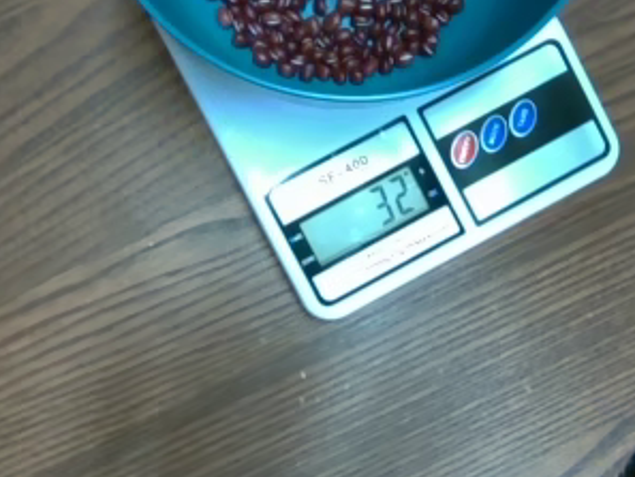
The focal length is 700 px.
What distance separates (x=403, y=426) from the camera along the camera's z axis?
301 mm

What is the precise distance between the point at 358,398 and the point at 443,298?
5.8 cm

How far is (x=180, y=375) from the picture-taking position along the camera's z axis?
300 millimetres

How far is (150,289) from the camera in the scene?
302mm

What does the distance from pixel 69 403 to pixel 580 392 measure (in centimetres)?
22.2

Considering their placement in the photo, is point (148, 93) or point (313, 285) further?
point (148, 93)

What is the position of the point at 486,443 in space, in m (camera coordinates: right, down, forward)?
(0.073, 0.089, 0.302)

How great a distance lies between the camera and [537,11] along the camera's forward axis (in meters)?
0.227

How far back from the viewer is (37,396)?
296mm

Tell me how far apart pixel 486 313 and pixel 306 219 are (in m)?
0.090

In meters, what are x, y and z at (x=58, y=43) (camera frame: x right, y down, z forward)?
(-0.118, -0.088, 0.311)

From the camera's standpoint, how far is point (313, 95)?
8.80 inches

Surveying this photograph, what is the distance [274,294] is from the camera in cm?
30.4

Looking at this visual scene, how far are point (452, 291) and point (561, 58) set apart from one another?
0.360ft

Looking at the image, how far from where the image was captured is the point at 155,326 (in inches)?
11.85

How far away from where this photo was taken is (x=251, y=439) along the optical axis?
0.978 ft

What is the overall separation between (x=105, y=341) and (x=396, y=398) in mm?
129

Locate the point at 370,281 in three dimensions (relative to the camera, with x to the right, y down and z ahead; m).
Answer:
(0.022, 0.018, 0.291)

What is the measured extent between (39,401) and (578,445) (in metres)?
0.234
